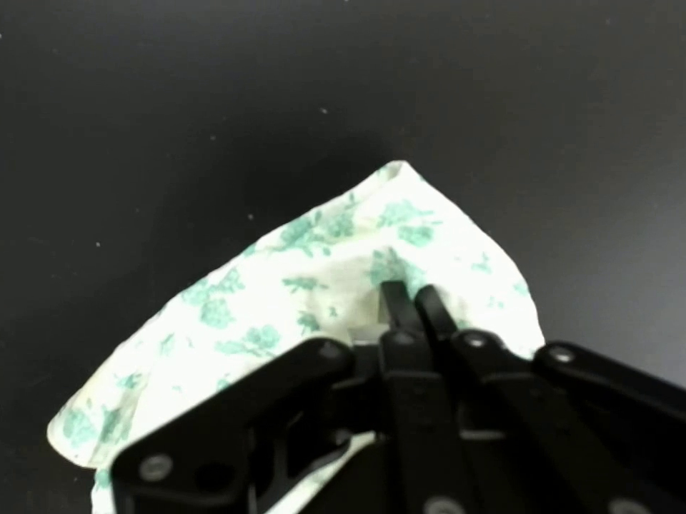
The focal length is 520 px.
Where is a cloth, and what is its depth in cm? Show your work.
Pixel: (292, 293)
Edge pixels: (62, 408), (498, 246)
Apparent size = √((498 - 62)² + (408 - 246)²) = 465 px
True size ≈ 17.4 cm
Distance = focal length · true size / apparent size = 520 · 17.4 / 465 = 19.5 cm
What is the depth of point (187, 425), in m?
0.09
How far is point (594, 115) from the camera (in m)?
0.19
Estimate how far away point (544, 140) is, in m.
0.19
